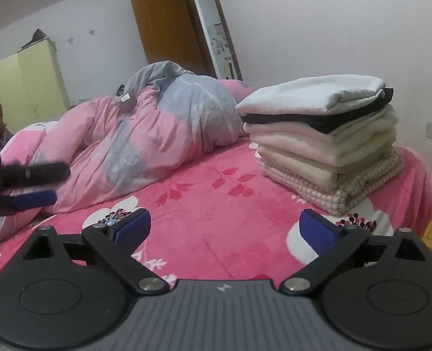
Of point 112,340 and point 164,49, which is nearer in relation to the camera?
point 112,340

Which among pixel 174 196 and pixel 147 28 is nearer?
pixel 174 196

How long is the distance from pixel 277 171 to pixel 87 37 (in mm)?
2750

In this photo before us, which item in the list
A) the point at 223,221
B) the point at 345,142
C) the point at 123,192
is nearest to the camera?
the point at 345,142

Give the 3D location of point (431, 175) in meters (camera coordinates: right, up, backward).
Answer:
(0.491, -0.014, -0.407)

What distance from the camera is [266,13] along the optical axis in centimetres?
148.8

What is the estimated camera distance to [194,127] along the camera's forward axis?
0.814 m

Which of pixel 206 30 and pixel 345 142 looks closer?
pixel 345 142

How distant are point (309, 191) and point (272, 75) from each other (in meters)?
1.610

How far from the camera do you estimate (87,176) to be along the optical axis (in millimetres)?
790

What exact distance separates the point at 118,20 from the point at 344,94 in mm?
2859

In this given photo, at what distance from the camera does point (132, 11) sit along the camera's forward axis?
2282 mm

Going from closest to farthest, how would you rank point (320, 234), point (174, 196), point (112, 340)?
point (112, 340)
point (320, 234)
point (174, 196)

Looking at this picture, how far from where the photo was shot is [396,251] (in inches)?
2.47

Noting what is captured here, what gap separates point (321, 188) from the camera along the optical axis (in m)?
0.410

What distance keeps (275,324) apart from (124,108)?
105.2cm

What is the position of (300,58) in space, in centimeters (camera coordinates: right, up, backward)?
(56.9, 78.3, -145.9)

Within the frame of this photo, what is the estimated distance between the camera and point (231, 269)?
0.363 meters

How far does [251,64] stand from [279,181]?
1746 mm

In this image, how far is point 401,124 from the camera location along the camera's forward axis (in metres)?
1.011

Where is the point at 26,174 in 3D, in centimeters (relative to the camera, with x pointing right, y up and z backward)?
(-14.3, -0.3, -14.6)

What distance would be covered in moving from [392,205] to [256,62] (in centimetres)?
181.5

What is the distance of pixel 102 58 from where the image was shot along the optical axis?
2.325 m
